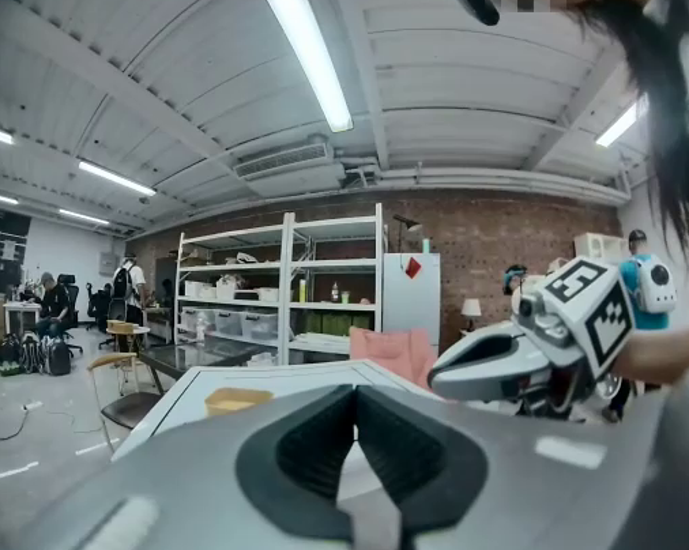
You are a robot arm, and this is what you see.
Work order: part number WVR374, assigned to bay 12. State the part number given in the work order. The part number is WVR374.
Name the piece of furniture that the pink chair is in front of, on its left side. The pink chair is in front of the white metal shelving unit.
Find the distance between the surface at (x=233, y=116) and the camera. 1.74 meters.
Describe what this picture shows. A wide-angle view of a workshop-like room with a dark-tipped gripper in the foreground, a second gripper bearing black-and-white markers on the right, a white table, metal shelves against a brick wall, and several people in the background.
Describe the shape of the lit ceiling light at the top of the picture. It is a long, straight, narrow strip.
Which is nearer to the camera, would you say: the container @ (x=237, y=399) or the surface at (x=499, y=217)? The container @ (x=237, y=399).
